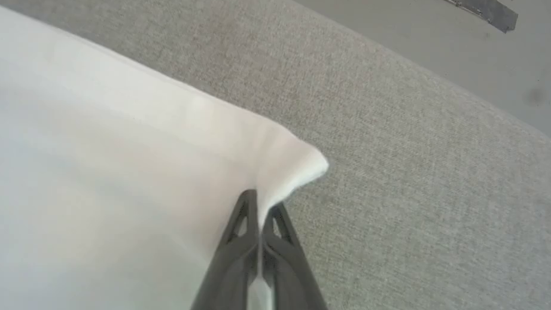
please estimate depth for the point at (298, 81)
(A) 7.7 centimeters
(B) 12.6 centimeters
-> B
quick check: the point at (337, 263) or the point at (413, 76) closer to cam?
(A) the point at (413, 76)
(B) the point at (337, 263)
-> B
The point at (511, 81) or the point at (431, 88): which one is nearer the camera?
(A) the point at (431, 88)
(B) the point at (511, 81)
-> A
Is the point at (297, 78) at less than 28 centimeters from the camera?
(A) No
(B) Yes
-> B
